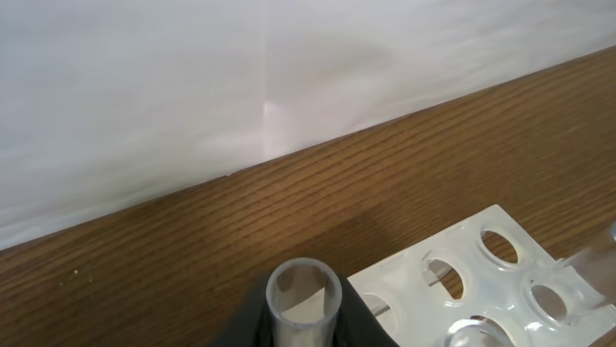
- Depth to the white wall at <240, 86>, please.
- 8.1 inches
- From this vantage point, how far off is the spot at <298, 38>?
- 8.0 inches
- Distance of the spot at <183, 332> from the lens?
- 7.1 inches
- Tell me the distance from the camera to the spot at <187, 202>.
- 9.3 inches
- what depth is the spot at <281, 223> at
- 9.1 inches
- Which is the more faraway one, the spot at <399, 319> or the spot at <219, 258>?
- The spot at <219, 258>
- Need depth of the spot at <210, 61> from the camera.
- 7.3 inches
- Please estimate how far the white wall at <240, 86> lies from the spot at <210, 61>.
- 1.0 inches
